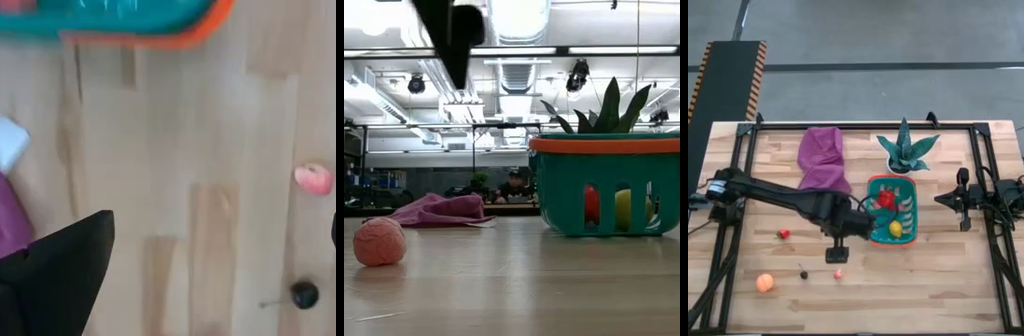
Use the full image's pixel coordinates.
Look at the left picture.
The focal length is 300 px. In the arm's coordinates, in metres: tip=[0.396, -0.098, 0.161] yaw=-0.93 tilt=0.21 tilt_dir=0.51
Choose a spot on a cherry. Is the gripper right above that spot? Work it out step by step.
Cherry: at (303, 294)
Where the gripper would land: (205, 168)
Offset right in the picture ≈ 0.089 m
Offset up in the picture ≈ -0.116 m
Picture right, in the arm's axes = (cos(yaw), sin(yaw)) = (cos(-0.93), sin(-0.93)) = (0.598, -0.802)
Picture up, in the arm's axes = (-sin(yaw), cos(yaw)) = (0.802, 0.598)
Move = offset right × picture right + offset up × picture up = 0.089 × (0.598, -0.802) + (-0.116) × (0.802, 0.598) = (-0.040, -0.141) m
New position = tip + move = (0.396, -0.098) + (-0.040, -0.141) = (0.356, -0.239) m
Length of the move = √((-0.040)² + (-0.141)²) = 0.147 m
Lined up (within 0.02 m)? 0.147 ≥ 0.02, so no
